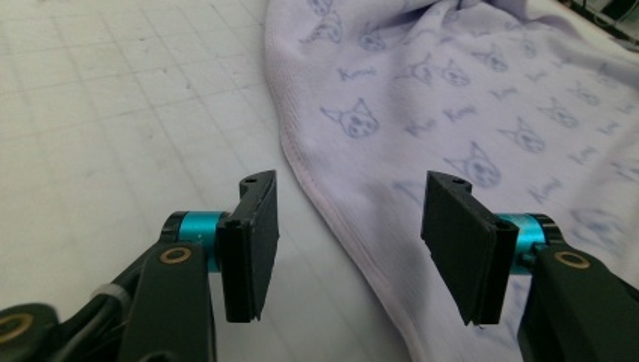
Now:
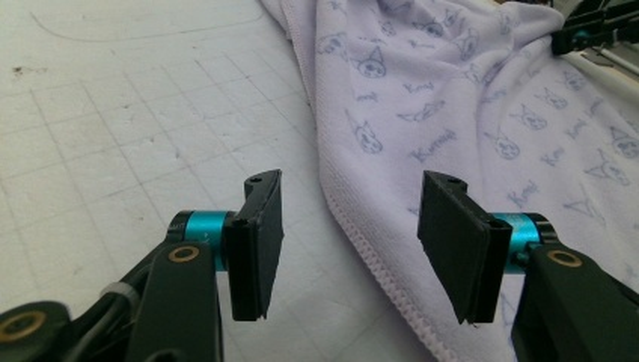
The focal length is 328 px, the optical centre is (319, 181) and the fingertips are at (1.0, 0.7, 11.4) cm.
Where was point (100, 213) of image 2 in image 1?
[112, 128]
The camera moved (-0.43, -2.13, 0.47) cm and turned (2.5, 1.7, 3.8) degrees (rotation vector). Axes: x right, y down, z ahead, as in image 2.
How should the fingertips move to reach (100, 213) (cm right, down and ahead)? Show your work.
Match in image 1: (112, 128)
Lens distortion: small
With the camera's turn undone = (112, 128) rotated by (-2.5, -1.7, -3.8) degrees = (97, 156)
Disparity in y = 156 - 213 = -57 px
Pixels from centre = 156 - 181 = -25 px
Depth = (focal length * move down - pixels from centre * move ahead) / disparity = (328 * (-2.13) - (-25) * 0.47) / (-57) = (-698.64 - (-11.75)) / (-57) = -686.89 / (-57) = 12.1 cm
Right of the camera = (x - centre x) * depth / focal length = (100 - 319) * 12.1 / 328 = -8.1 cm
Down from the camera = (y - centre y) * depth / focal length = (213 - 181) * 12.1 / 328 = 1.2 cm
From the fingertips = (right, down, depth) - fingertips = (-8.1, 1.2, 12.1) - (1.0, 0.7, 11.4) = (-9.1, 0.5, 0.7) cm
Between the fingers? no
